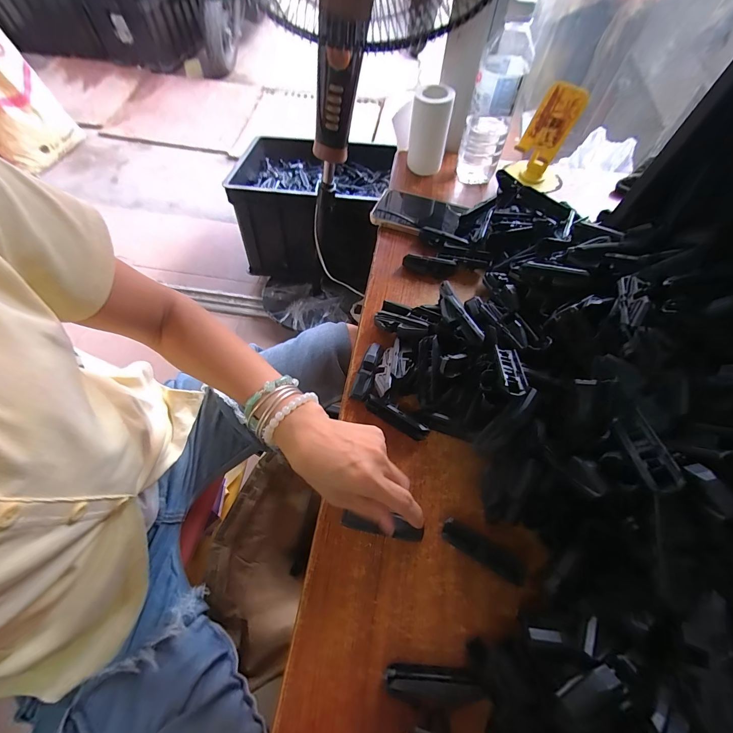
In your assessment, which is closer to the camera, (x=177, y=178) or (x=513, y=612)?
(x=513, y=612)

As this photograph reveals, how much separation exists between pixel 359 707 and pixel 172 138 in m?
2.455

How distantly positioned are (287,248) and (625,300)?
42.75 inches

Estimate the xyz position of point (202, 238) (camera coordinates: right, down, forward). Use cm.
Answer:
(-66.1, -51.6, 135.3)

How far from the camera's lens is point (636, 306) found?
299 millimetres

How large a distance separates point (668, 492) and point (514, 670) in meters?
0.170

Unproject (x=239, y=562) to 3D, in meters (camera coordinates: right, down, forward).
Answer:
(-0.204, 0.316, 0.528)

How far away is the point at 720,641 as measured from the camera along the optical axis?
0.180m

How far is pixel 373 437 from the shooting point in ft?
0.946

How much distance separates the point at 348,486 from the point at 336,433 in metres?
0.046

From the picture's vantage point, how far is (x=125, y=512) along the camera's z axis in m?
0.305

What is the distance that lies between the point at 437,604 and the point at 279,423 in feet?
0.678

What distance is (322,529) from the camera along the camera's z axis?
30.9 cm

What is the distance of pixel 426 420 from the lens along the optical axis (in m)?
0.352

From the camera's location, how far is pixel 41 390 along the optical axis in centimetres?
19.1

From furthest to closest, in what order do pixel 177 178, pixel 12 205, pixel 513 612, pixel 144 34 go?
pixel 144 34 > pixel 177 178 > pixel 513 612 > pixel 12 205

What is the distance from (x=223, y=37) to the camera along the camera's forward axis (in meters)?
1.799

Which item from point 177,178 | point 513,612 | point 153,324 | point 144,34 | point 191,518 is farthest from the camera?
point 144,34

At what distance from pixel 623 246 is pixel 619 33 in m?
1.826

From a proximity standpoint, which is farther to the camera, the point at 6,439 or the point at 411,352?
the point at 411,352

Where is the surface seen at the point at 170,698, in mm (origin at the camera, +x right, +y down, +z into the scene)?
(-187, 317, 311)

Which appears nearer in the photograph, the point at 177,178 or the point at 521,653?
the point at 521,653

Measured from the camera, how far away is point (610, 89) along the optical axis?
1.488 meters
